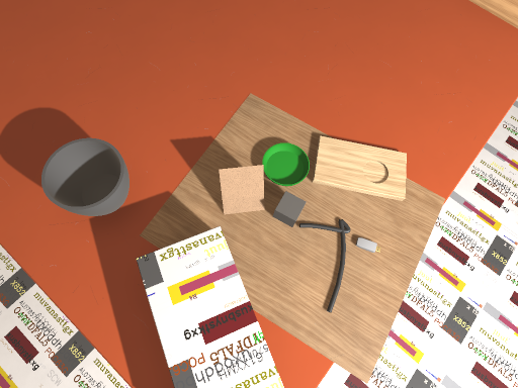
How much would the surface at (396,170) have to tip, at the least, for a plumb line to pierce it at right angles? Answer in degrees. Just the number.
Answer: 0
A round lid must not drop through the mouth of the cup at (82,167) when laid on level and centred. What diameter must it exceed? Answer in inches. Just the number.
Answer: 3.6
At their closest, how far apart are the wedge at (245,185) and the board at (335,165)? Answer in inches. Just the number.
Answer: 3.1
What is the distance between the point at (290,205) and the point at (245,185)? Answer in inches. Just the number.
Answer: 2.7
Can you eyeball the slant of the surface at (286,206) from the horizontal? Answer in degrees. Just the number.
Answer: 0
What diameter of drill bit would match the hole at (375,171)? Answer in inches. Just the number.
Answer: 1.5
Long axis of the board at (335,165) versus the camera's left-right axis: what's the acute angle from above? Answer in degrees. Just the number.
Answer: 11
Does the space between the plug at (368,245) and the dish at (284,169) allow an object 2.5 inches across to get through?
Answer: Yes.
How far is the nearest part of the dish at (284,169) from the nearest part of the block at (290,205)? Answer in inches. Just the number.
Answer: 0.6
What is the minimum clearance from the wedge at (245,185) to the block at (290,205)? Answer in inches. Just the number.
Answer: 0.6
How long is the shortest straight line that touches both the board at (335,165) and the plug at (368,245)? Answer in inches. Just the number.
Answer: 2.8
